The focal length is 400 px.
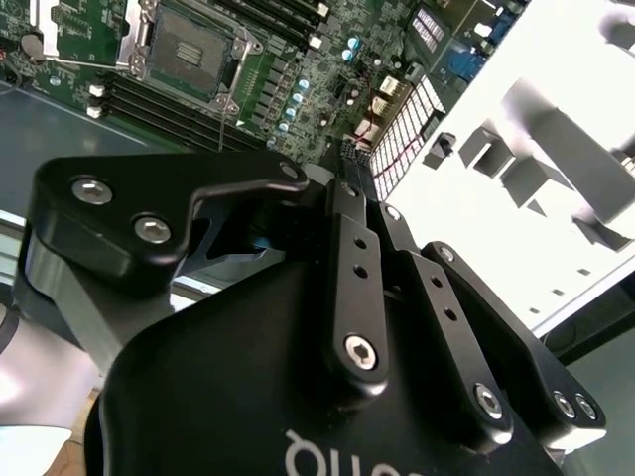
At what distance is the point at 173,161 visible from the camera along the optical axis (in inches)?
3.68

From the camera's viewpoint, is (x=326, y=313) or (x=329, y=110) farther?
(x=329, y=110)

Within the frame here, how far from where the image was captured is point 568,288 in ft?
1.58

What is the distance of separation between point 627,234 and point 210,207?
0.896 feet

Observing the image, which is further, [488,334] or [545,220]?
[545,220]

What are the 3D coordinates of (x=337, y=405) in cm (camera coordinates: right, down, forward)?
(0.4, 2.8, 6.6)

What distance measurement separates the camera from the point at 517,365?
98mm

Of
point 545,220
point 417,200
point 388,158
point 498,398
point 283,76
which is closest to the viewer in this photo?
point 498,398

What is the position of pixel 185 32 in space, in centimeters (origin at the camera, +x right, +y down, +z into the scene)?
(-10.1, -15.8, 30.1)

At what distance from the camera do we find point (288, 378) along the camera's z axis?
6.7cm

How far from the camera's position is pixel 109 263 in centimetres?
7.0

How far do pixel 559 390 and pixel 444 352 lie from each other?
0.04 m

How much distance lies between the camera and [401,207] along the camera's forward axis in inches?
8.45

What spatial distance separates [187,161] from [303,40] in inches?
9.55

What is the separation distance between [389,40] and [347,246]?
0.856 ft

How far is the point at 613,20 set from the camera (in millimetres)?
295

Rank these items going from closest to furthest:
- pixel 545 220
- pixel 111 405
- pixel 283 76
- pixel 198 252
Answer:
pixel 111 405, pixel 198 252, pixel 283 76, pixel 545 220

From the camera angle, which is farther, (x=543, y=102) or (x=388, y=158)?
(x=543, y=102)

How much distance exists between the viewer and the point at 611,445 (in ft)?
5.29

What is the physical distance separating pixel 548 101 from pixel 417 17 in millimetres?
149

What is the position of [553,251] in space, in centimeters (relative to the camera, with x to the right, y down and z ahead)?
(27.1, 1.7, 44.5)

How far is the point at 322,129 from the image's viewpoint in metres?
0.35

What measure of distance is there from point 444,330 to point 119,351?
2.49 inches
